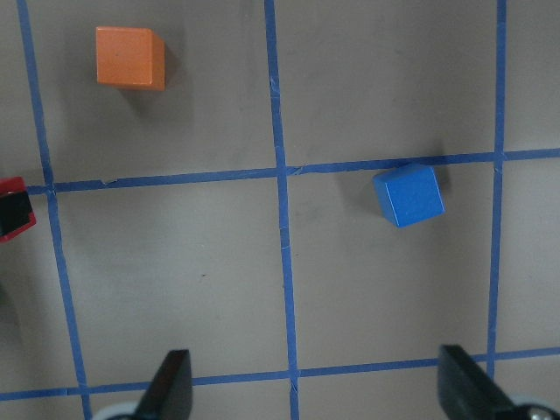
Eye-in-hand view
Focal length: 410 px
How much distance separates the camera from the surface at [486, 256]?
463 mm.

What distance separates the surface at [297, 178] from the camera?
438 mm.

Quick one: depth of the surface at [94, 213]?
436 mm.

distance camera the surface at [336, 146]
434 mm.

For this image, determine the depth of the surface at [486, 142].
439 mm.

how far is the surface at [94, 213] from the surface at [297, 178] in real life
220 mm.

